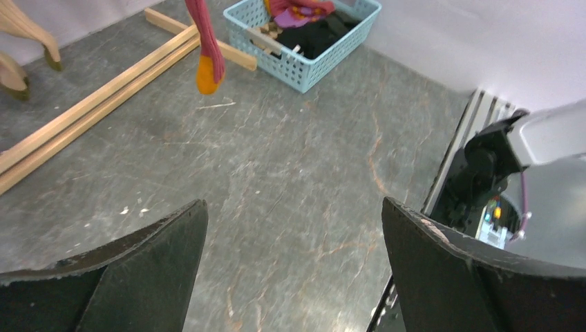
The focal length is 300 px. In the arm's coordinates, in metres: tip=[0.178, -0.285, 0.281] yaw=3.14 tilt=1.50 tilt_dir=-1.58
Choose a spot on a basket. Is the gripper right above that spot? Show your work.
Basket: at (298, 70)
Where the gripper would land: (268, 307)
Error right in the image ≈ 0.031 m
Error up in the image ≈ 0.382 m
Image right, in the arm's axes = (cos(yaw), sin(yaw)) = (cos(3.14), sin(3.14)) = (-1.000, 0.002)
Image up, in the arm's axes = (-sin(yaw), cos(yaw)) = (-0.002, -1.000)
Move = error right × image right + error up × image up = 0.031 × (-1.000, 0.002) + 0.382 × (-0.002, -1.000) = (-0.032, -0.382) m
Target = tip + move = (0.178, -0.285) + (-0.032, -0.382) = (0.146, -0.667) m
Length of the move = √((-0.032)² + (-0.382)²) = 0.383 m
Lined up (within 0.02 m)? 0.383 ≥ 0.02, so no
